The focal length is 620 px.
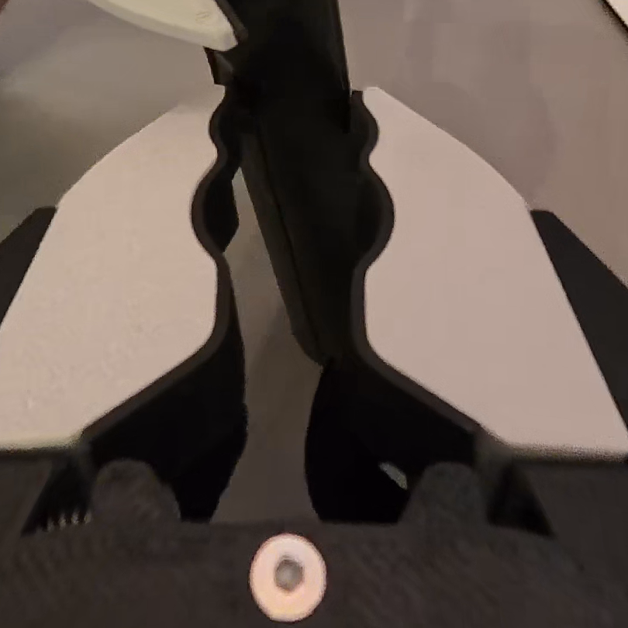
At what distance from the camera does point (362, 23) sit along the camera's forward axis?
0.276 metres

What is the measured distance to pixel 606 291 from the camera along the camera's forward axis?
0.279ft

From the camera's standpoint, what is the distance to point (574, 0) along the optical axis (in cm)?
23.7

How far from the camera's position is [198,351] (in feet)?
0.247

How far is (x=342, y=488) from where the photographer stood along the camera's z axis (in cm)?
21.2

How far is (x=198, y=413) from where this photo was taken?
7.7 centimetres

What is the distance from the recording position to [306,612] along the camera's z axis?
0.059m
